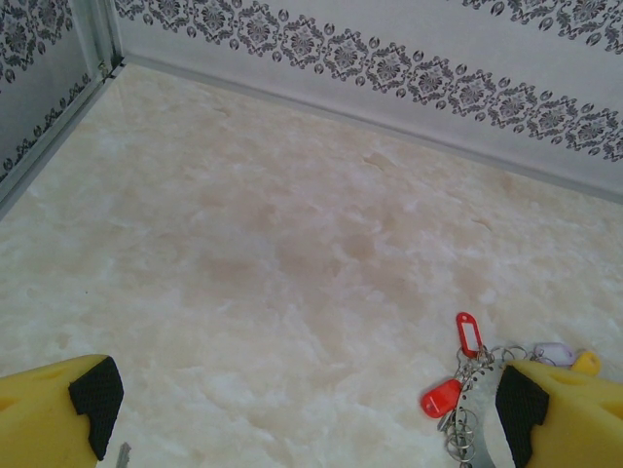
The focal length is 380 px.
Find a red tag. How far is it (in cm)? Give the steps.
Position in the image: (438, 402)
Endpoints: (436, 387), (450, 410)
Apparent size = sqrt((450 - 436)^2 + (410 - 387)^2) = 27 px
Real size: about 2.3 cm
Depth = focal length * real size / apparent size = 380 * 2.3 / 27 = 32.4 cm
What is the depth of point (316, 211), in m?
0.444
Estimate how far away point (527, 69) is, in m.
0.480
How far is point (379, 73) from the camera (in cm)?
51.7
